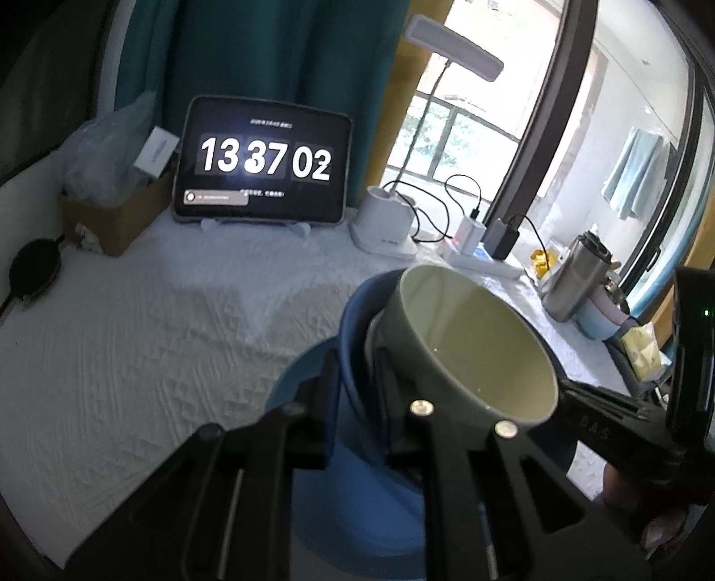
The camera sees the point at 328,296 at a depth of 29.5 cm.
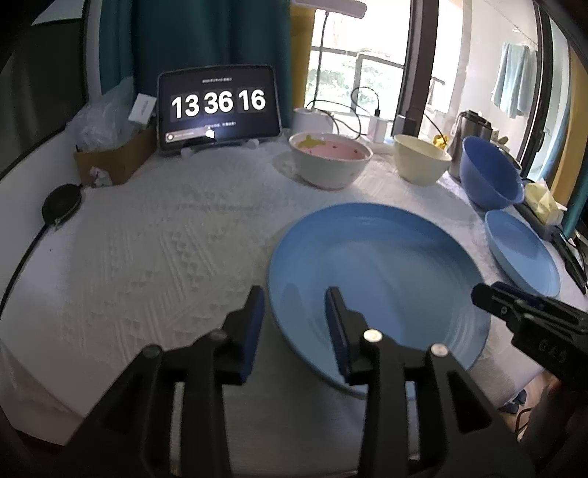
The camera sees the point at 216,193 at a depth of 28.0 cm.
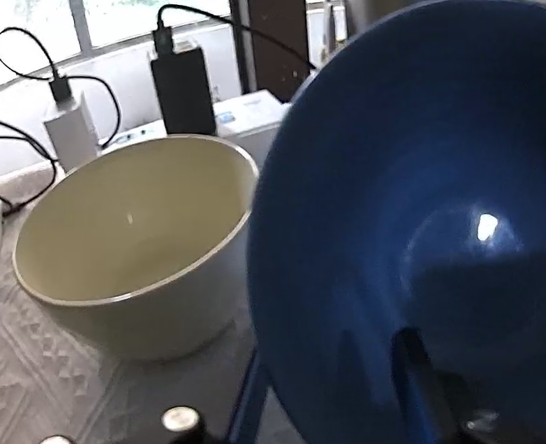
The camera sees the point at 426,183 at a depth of 16.0 cm.
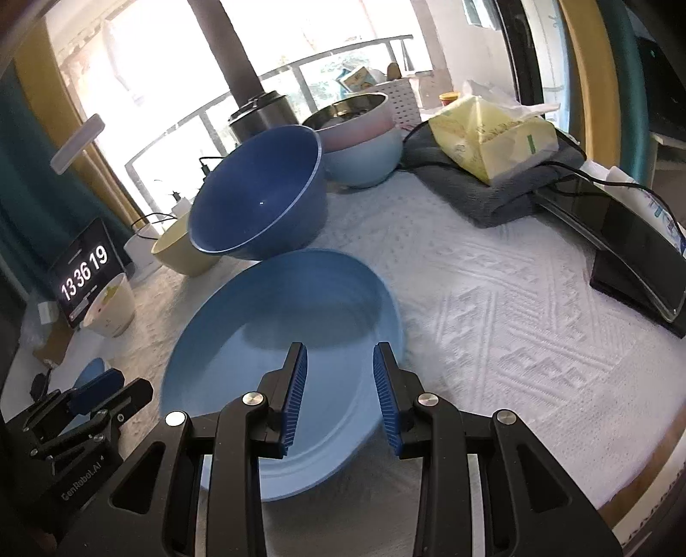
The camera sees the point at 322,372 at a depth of 16.1 cm.
